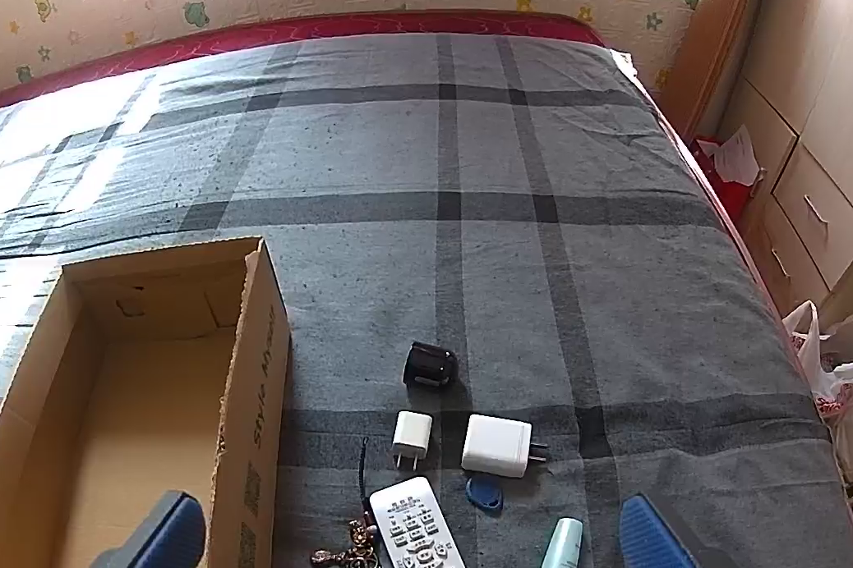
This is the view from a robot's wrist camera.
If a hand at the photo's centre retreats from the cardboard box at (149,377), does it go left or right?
right
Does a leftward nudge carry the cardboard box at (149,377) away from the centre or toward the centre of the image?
away from the centre
